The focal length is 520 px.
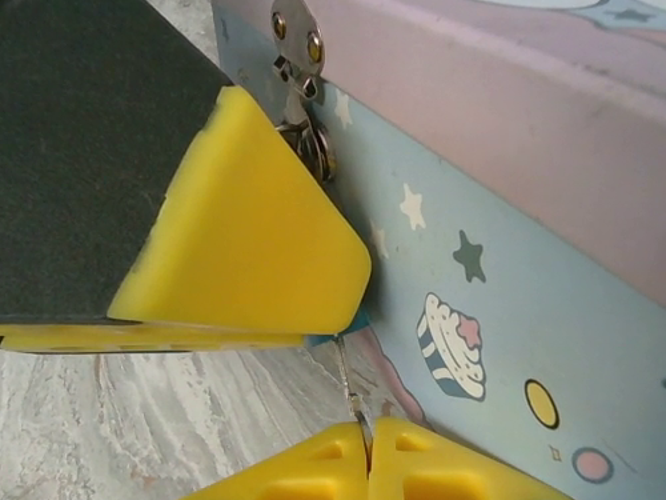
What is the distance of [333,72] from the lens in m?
0.076

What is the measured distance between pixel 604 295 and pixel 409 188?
0.031 m

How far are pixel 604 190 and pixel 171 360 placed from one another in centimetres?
19.5

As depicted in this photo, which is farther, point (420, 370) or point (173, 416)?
point (173, 416)

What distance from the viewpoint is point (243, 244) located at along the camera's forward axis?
73mm

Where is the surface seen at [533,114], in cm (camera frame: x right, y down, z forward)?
(1.9, -1.3, 4.7)

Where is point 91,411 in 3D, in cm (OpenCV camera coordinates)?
(-9.5, 6.3, 20.9)

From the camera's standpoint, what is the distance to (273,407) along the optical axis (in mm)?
181

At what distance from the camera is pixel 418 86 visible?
0.197 feet

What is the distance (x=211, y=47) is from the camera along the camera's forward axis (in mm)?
377

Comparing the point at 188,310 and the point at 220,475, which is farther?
the point at 220,475

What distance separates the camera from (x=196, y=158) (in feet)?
0.213

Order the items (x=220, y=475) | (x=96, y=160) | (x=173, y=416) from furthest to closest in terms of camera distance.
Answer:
1. (x=173, y=416)
2. (x=220, y=475)
3. (x=96, y=160)

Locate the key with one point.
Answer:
(349, 387)

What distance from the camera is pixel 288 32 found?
0.085 meters

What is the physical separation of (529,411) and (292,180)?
44mm

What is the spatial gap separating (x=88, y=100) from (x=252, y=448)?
14.1 cm

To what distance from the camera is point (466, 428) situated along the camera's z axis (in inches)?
3.07
